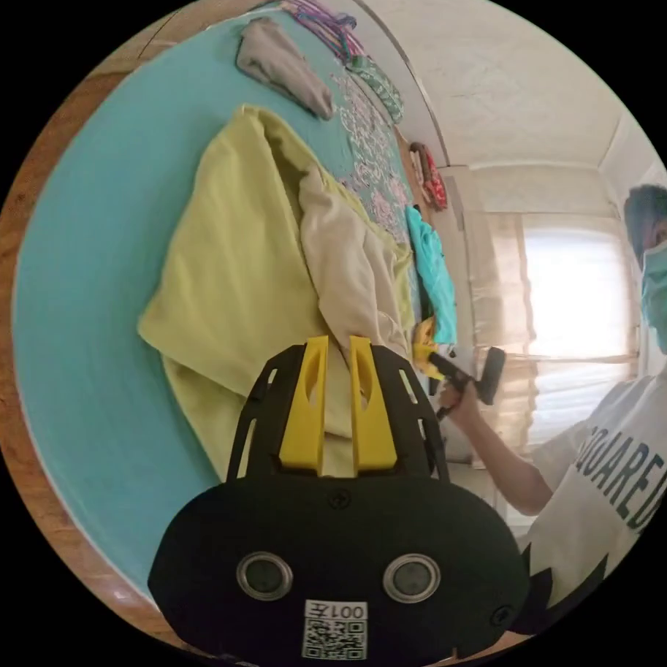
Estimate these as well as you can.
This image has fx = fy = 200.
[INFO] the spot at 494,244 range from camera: 51.7 inches
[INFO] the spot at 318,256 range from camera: 8.2 inches
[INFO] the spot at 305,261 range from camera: 8.2 inches
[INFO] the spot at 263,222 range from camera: 6.2 inches
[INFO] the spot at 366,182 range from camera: 15.6 inches
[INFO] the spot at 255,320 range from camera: 6.0 inches
